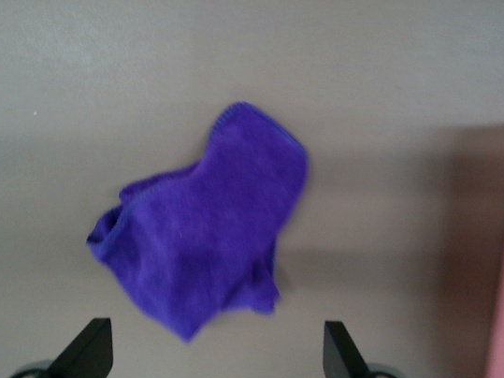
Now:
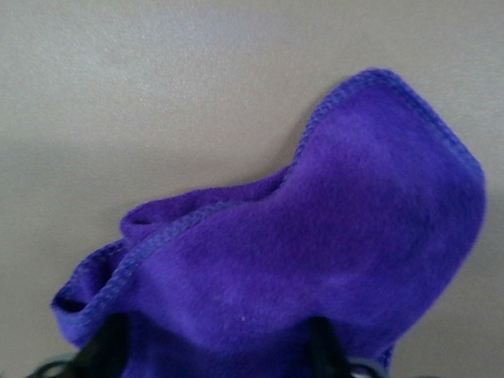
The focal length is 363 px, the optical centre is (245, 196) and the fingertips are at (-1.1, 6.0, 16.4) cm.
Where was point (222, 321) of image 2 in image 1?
[172, 238]
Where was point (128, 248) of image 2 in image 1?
[123, 207]
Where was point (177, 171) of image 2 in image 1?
[144, 163]
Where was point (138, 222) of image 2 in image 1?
[128, 192]
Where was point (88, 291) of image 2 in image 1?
[104, 232]
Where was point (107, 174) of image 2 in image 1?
[108, 167]
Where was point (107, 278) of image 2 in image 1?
[114, 223]
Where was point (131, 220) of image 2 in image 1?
[124, 192]
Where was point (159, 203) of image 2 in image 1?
[138, 182]
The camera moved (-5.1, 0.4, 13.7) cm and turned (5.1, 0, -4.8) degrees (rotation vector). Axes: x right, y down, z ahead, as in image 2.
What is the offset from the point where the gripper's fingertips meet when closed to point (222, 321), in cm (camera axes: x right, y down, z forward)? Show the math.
Match in image 1: (172, 238)
Lens distortion: small
Corrected for the turn = (172, 238) rotated by (-5.1, 0, 4.8) degrees = (166, 265)
Disparity in x = 166 − 222 = -56 px
Pixels from centre = 166 − 245 = -79 px
Depth = (focal length × move right − pixels from centre × move ahead) ÷ disparity = (363 × (-5.1) − (-79) × 13.7) ÷ (-56) = (-1851.3 − (-1082.3)) ÷ (-56) = -769 ÷ (-56) = 13.7 cm
Right of the camera = (x − centre x) × depth ÷ focal length = (222 − 245) × 13.7 ÷ 363 = -0.9 cm
Down from the camera = (y − centre y) × depth ÷ focal length = (321 − 196) × 13.7 ÷ 363 = 4.7 cm
From the fingertips = (right, down, depth) − fingertips = (-0.9, 4.7, 13.7) − (-1.1, 6.0, 16.4) = (0.2, -1.3, -2.7) cm
Between the fingers? maybe
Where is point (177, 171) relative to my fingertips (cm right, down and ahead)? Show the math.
Match in image 1: (144, 163)
Lens distortion: small
Corrected for the turn = (144, 163) rotated by (-5.1, 0, 4.8) degrees = (146, 187)
Disparity in x = 146 − 177 = -31 px
Pixels from centre = 146 − 245 = -99 px
Depth = (focal length × move right − pixels from centre × move ahead) ÷ disparity = (363 × (-5.1) − (-99) × 13.7) ÷ (-31) = (-1851.3 − (-1356.3)) ÷ (-31) = -495 ÷ (-31) = 16.0 cm
Right of the camera = (x − centre x) × depth ÷ focal length = (177 − 245) × 16.0 ÷ 363 = -3.0 cm
Down from the camera = (y − centre y) × depth ÷ focal length = (171 − 196) × 16.0 ÷ 363 = -1.1 cm
From the fingertips = (right, down, depth) − fingertips = (-3.0, -1.1, 16.0) − (-1.1, 6.0, 16.4) = (-1.9, -7.1, -0.4) cm
Between the fingers? no
